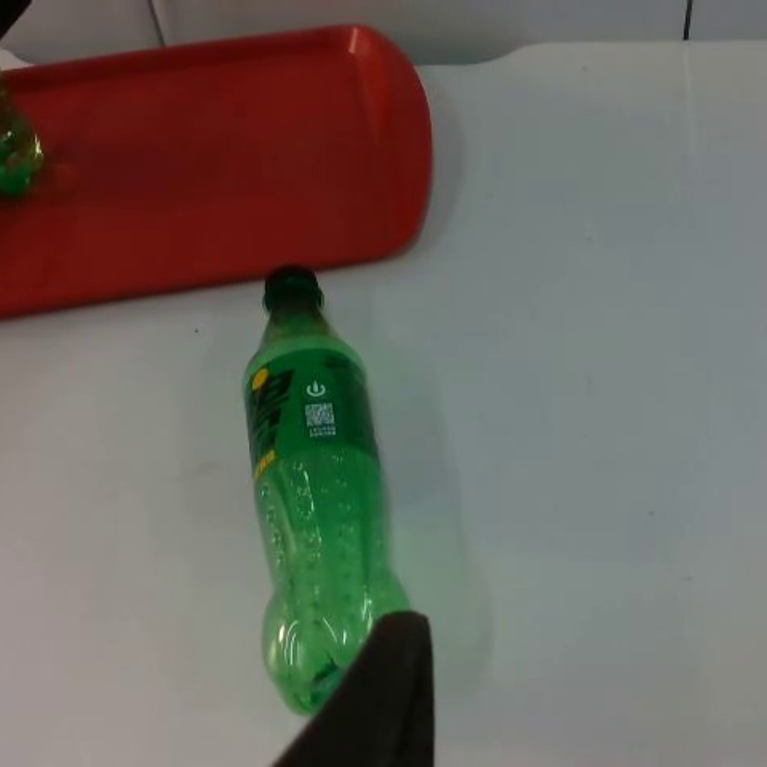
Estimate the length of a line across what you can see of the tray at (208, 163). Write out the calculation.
Actual size ~ 26.2 cm
Edge pixels: (32, 190), (430, 129)
Size in pixels = sqrt((430 - 32)**2 + (190 - 129)**2) = 403 px
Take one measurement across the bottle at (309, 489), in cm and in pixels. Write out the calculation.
Actual size ~ 5.4 cm
Edge pixels: (256, 493), (381, 484)
Size in pixels = sqrt((381 - 256)**2 + (493 - 484)**2) = 125 px
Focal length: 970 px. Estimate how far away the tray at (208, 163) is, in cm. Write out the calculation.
Distance from the camera = focal length * actual size / size in pixels = 970 * 26.2 / 403 = 63.1 cm
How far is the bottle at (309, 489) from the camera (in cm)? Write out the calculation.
Distance from the camera = focal length * actual size / size in pixels = 970 * 5.4 / 125 = 41.9 cm
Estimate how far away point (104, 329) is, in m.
0.559
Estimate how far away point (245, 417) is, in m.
0.512
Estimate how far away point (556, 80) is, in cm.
69.6
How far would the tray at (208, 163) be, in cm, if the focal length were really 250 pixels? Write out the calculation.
Distance from the camera = focal length * actual size / size in pixels = 250 * 26.2 / 403 = 16.3 cm
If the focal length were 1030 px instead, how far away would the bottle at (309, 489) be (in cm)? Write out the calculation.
Distance from the camera = focal length * actual size / size in pixels = 1030 * 5.4 / 125 = 44.5 cm
